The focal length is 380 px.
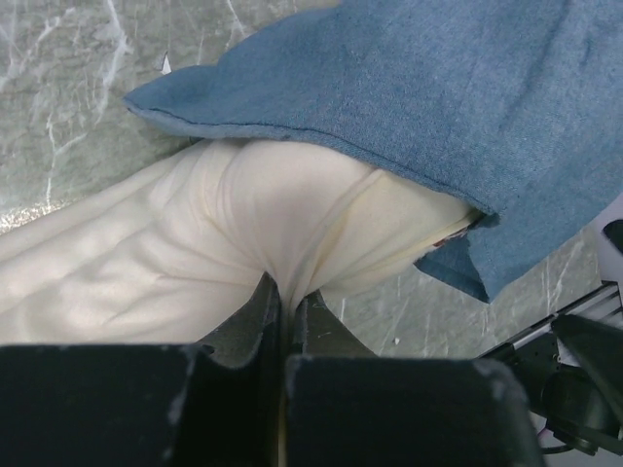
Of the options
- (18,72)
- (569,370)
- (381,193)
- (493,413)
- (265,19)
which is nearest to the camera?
(493,413)

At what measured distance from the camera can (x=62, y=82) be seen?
1.047 feet

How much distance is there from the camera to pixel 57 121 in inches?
12.50

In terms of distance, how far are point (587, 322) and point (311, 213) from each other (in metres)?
0.131

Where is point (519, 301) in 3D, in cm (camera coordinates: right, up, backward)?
(30.5, -9.5, -55.2)

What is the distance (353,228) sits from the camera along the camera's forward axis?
113 mm

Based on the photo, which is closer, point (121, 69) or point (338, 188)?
point (338, 188)

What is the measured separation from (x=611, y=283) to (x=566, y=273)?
0.130 metres

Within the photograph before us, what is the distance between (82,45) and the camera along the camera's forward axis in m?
0.325

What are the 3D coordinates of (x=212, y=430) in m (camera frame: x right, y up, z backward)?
(-0.012, -0.024, -0.047)

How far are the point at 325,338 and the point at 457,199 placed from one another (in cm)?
6.1

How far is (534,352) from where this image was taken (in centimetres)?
55.7

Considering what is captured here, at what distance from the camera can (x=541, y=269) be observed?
572mm

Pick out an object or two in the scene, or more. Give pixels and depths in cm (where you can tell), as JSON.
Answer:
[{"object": "pillowcase", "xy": [438, 88], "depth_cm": 11.7}, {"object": "pillow", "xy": [196, 244]}]

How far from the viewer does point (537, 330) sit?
22.26 inches

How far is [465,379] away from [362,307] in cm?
41.7

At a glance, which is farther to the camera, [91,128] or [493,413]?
[91,128]

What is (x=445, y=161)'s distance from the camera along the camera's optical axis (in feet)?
0.359
